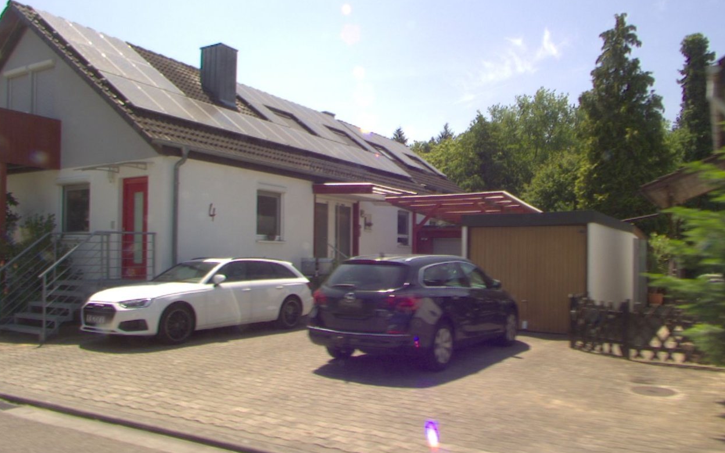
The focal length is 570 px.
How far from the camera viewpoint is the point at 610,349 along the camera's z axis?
9.32 metres

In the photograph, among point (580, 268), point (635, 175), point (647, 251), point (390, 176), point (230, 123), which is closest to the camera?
point (580, 268)

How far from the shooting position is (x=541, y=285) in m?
11.5

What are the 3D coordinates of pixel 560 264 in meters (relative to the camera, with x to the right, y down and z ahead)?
(4.04, 0.74, 11.37)

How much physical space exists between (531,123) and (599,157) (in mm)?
56638

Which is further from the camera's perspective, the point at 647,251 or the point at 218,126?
the point at 647,251

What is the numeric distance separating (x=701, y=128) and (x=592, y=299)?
22.1 m

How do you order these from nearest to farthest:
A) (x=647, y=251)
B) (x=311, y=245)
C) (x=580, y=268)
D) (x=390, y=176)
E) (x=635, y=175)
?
(x=580, y=268), (x=311, y=245), (x=647, y=251), (x=390, y=176), (x=635, y=175)

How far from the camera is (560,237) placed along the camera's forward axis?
37.4 feet

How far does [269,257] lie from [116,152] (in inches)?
168

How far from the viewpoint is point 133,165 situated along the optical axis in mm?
12596

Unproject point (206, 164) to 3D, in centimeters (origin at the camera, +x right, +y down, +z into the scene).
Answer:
(-348, -133, 1306)

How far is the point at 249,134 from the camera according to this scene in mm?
15029

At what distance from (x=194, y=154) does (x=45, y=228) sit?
15.7 ft

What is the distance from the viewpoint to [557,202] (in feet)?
123

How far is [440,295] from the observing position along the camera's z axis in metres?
7.29

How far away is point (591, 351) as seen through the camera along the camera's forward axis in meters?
9.17

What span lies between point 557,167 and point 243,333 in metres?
32.9

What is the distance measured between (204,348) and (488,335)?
4445mm

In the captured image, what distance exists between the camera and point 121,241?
42.5 feet

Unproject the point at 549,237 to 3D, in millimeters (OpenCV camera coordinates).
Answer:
(3845, 227, 11504)

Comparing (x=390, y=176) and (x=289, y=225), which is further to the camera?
(x=390, y=176)

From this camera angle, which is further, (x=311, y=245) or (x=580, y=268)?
(x=311, y=245)
